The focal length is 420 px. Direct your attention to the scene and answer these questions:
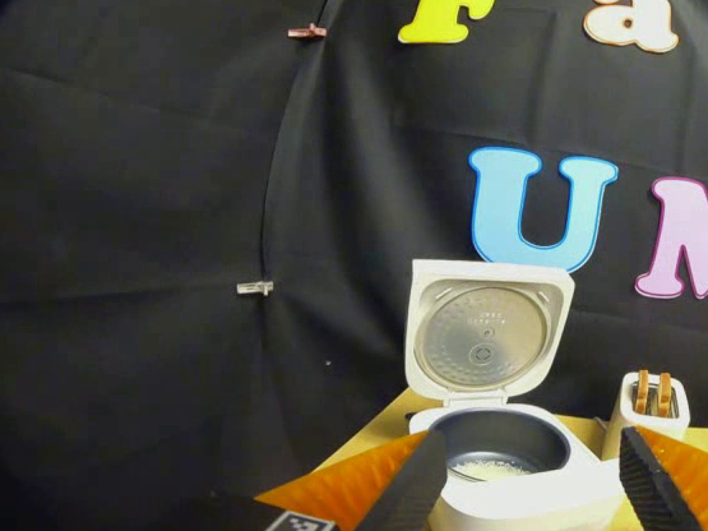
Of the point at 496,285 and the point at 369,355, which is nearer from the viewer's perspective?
the point at 496,285

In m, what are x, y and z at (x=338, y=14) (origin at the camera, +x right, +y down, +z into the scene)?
(-0.126, -0.779, 0.973)

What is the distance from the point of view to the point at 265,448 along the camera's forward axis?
106.6cm

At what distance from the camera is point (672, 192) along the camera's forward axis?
635 mm

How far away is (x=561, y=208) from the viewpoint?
2.524ft

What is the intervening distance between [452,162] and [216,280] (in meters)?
0.626

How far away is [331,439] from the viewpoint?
3.630 feet

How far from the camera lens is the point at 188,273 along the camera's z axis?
866 millimetres

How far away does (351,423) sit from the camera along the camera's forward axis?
43.41 inches

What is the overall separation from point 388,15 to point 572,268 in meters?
0.877

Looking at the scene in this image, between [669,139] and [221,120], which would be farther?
[221,120]

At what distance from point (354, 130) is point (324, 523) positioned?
0.992m

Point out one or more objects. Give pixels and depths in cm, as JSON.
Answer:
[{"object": "white toaster", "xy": [652, 416], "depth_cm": 49.5}, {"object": "white rice cooker", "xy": [514, 516], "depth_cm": 30.0}]

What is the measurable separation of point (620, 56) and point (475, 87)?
350 millimetres

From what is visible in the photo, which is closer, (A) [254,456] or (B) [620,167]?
(B) [620,167]

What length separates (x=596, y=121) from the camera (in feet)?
2.315

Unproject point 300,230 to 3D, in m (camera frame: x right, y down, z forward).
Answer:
(-0.143, -0.099, 1.060)

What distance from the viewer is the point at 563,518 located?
30.2 cm
